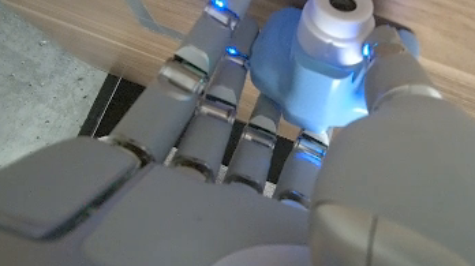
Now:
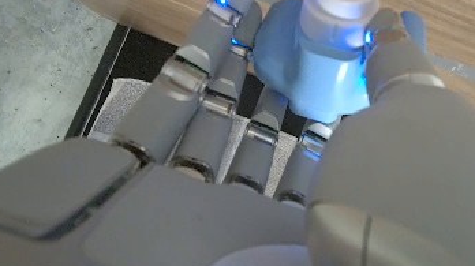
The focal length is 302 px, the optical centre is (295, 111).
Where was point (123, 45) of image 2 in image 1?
[114, 94]
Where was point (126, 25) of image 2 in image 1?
[117, 75]
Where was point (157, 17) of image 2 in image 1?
[147, 71]
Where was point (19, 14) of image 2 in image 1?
[7, 71]
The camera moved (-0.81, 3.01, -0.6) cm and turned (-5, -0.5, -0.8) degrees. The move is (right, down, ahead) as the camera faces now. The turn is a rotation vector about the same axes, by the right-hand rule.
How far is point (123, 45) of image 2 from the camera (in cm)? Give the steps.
Match in image 1: (114, 94)
Lens distortion: small, but non-square pixels can throw off triangulation
Depth: about 51.4 cm
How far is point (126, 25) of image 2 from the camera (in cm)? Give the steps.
Match in image 1: (117, 75)
Lens distortion: small, but non-square pixels can throw off triangulation
Depth: about 50.4 cm
